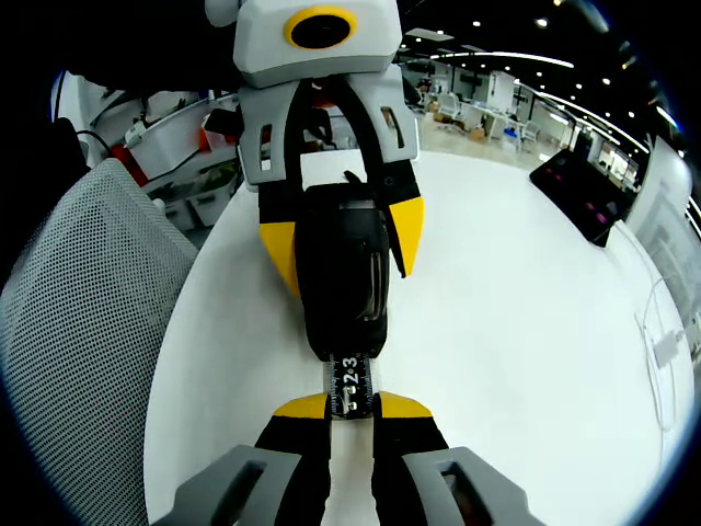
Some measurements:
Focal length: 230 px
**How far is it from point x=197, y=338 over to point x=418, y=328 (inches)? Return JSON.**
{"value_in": 7}

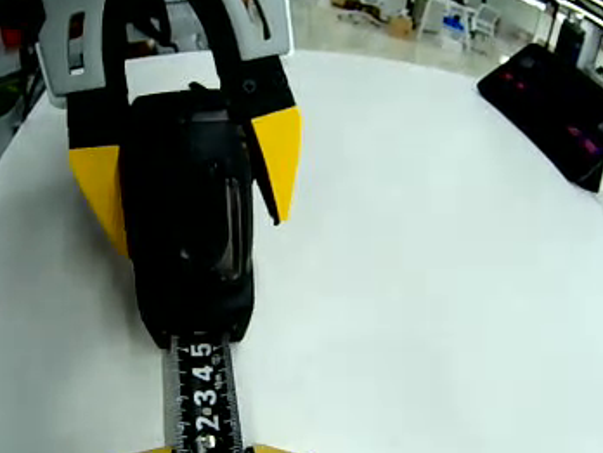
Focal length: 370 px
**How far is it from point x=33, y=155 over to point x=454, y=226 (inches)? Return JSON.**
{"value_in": 13}

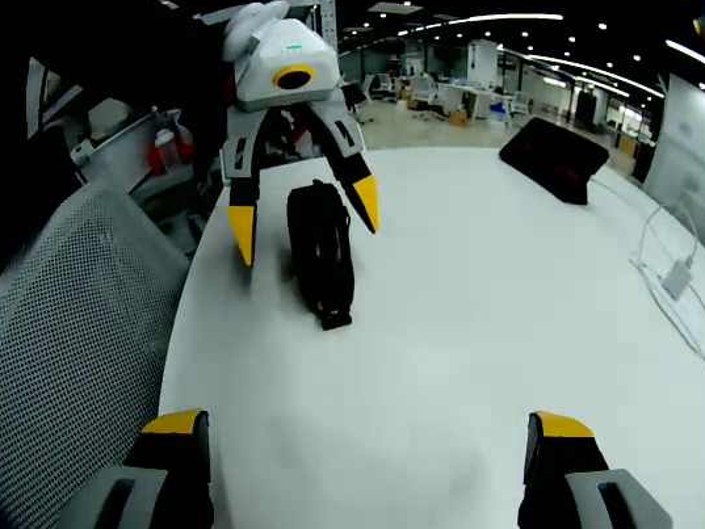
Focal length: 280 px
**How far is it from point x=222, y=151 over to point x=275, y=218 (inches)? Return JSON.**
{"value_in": 6}

